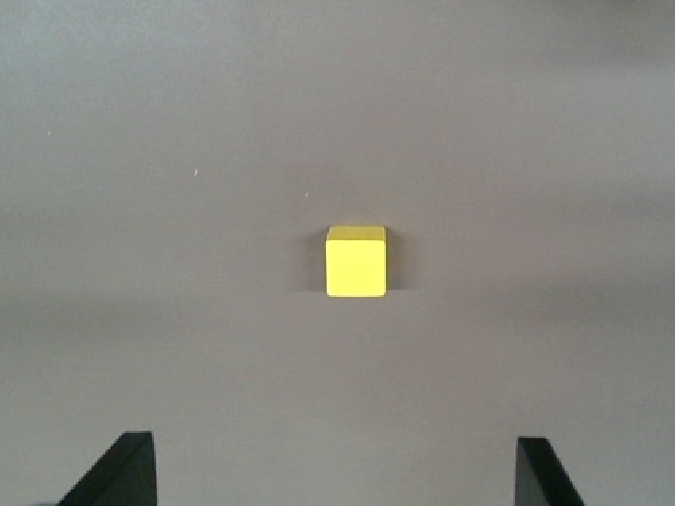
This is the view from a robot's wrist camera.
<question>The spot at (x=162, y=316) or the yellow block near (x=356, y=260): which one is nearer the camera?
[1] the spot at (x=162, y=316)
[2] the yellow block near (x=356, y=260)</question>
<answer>[2] the yellow block near (x=356, y=260)</answer>
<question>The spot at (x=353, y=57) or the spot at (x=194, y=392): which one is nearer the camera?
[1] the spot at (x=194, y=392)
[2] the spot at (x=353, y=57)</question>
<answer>[2] the spot at (x=353, y=57)</answer>
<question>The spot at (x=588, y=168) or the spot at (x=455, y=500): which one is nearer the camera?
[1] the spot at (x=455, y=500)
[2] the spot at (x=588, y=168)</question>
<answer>[2] the spot at (x=588, y=168)</answer>
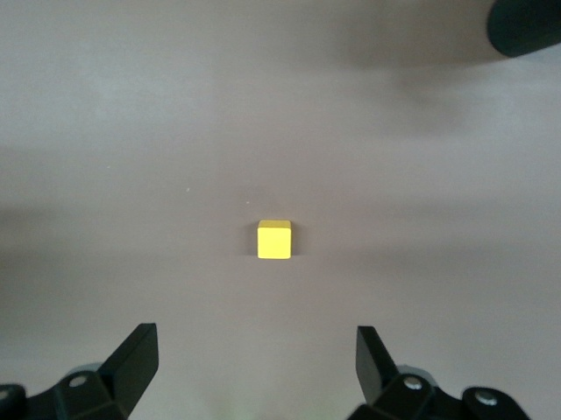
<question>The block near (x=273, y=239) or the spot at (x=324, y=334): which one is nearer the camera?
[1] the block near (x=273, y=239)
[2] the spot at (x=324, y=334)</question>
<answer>[1] the block near (x=273, y=239)</answer>
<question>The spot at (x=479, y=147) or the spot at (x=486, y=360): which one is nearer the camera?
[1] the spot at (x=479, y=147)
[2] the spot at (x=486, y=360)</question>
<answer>[1] the spot at (x=479, y=147)</answer>
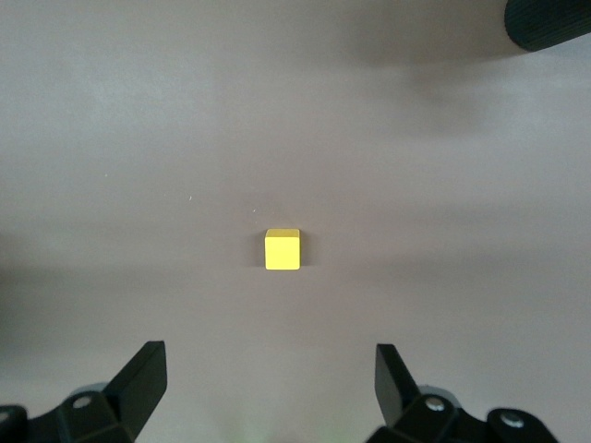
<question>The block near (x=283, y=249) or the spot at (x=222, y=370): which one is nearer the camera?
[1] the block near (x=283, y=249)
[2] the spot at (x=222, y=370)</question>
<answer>[1] the block near (x=283, y=249)</answer>
